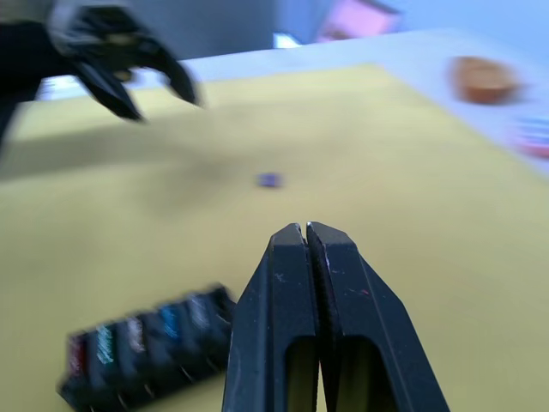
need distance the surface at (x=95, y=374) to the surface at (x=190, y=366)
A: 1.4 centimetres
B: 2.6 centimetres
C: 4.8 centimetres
C
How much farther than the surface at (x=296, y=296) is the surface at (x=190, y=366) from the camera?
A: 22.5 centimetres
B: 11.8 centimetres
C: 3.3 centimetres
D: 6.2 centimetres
B
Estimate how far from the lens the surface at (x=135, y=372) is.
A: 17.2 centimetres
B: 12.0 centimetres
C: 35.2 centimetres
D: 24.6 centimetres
A
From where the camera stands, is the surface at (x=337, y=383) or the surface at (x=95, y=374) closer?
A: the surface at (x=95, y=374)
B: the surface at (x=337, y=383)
B
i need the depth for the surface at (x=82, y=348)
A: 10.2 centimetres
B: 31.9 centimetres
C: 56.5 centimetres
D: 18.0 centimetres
D
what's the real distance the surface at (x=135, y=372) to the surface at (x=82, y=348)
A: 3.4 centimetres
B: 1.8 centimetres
A
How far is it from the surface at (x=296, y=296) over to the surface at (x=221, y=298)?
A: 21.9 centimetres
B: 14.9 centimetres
B
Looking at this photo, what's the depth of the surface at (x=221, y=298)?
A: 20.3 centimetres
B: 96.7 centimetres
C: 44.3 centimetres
A
